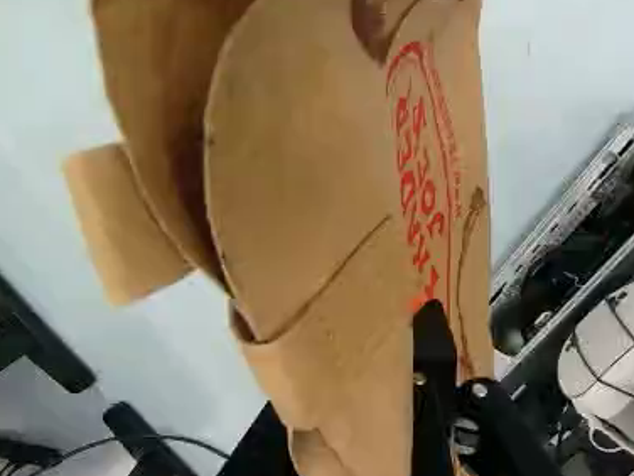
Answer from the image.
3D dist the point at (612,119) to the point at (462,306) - 25 inches.
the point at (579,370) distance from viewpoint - 16 inches.
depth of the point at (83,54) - 34 inches.
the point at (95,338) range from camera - 46 inches.
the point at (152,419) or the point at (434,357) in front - The point at (434,357).
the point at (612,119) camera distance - 26 inches.
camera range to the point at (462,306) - 10 inches.
